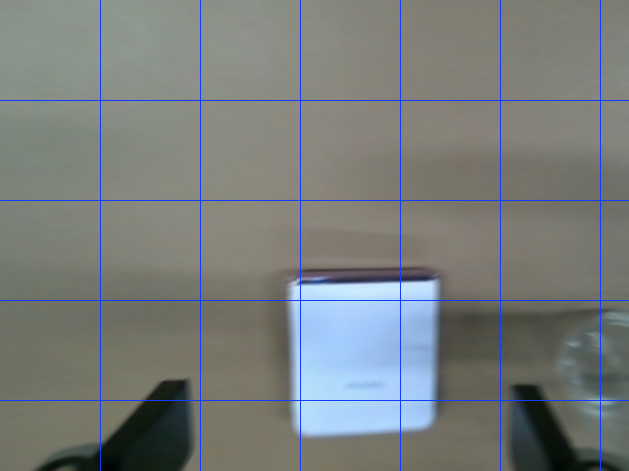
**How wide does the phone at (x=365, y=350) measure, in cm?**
7.6 cm, roughly.

